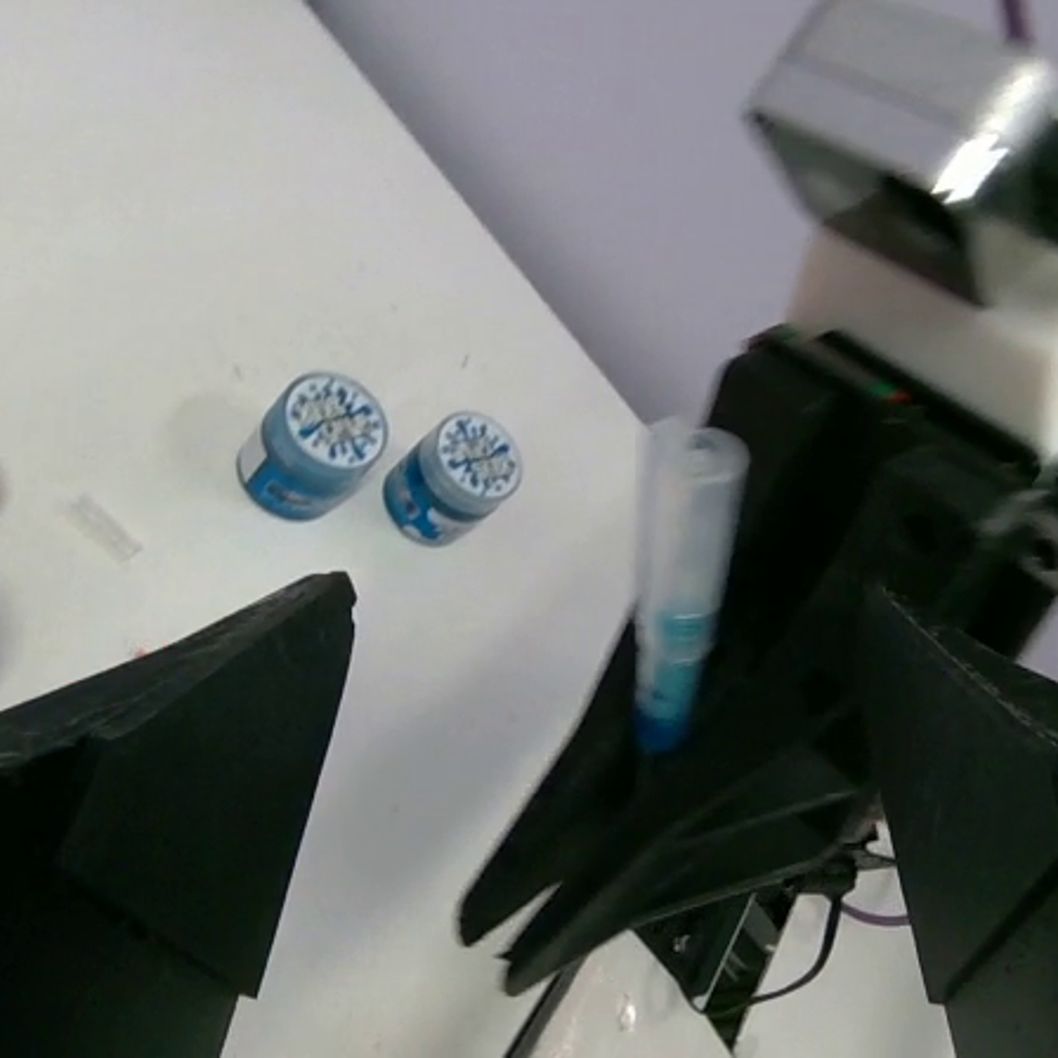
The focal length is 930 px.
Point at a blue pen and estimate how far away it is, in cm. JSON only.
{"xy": [695, 466], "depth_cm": 12.8}
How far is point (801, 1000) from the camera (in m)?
0.651
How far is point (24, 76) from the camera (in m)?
0.571
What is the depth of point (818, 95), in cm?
13.6
